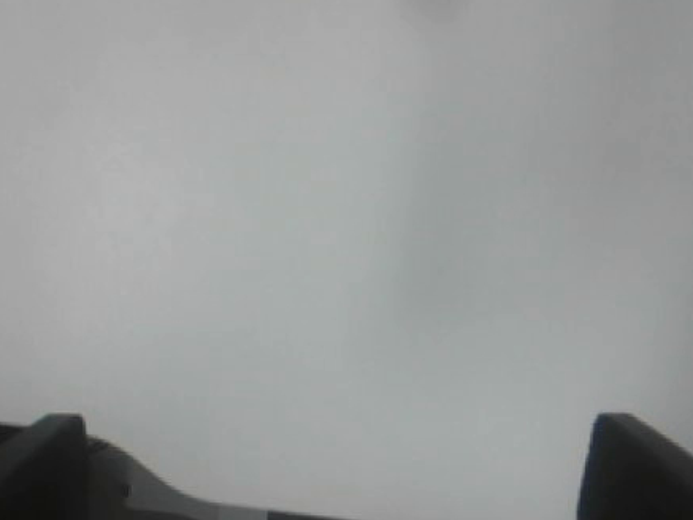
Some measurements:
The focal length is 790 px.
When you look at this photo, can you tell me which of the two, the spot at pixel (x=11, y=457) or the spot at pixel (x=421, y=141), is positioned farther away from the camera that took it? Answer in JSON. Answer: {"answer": "spot at pixel (x=421, y=141)"}
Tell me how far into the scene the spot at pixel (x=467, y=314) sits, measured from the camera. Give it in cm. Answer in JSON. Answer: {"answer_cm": 33}
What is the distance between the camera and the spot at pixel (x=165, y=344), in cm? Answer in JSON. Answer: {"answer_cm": 33}
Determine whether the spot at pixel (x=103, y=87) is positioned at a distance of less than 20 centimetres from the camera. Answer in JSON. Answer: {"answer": false}
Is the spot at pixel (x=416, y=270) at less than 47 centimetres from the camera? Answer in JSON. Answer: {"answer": true}
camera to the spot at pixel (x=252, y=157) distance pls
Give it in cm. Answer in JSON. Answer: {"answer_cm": 32}
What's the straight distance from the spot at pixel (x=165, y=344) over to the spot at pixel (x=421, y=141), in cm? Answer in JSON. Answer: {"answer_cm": 13}
